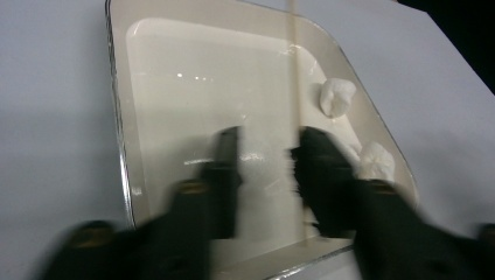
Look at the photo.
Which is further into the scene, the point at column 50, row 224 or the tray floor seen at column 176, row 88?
The farther one is the tray floor seen at column 176, row 88.
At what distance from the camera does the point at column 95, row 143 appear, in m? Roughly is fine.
Estimated at 0.10 m.
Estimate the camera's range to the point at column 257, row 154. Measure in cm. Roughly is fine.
The camera is 13 cm from the point at column 257, row 154.
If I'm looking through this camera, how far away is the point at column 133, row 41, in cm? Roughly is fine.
I'd estimate 13 cm.
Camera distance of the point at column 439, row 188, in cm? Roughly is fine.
Its depth is about 19 cm.
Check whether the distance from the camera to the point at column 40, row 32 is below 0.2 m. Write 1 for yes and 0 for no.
1
